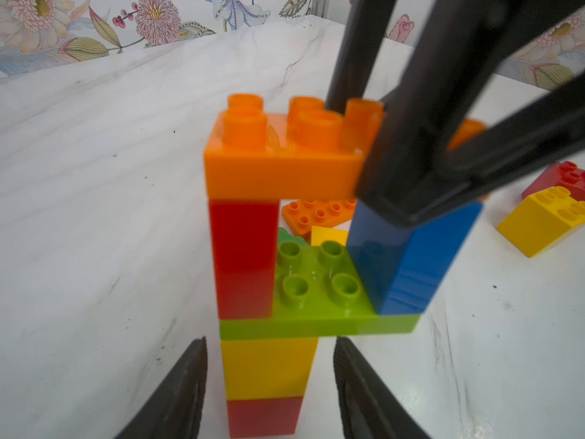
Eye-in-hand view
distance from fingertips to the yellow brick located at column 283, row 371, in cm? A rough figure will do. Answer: 1
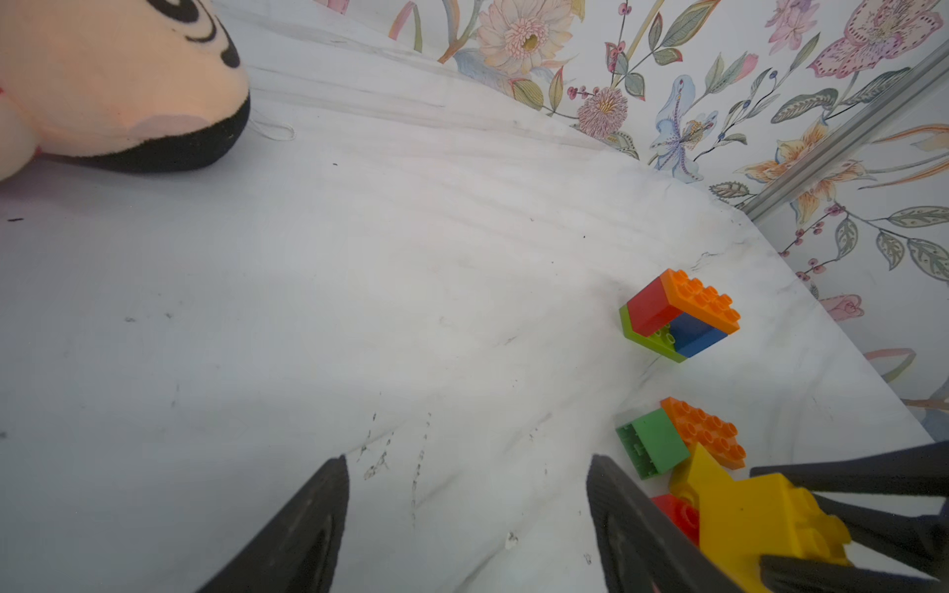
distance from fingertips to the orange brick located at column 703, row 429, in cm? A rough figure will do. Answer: 24
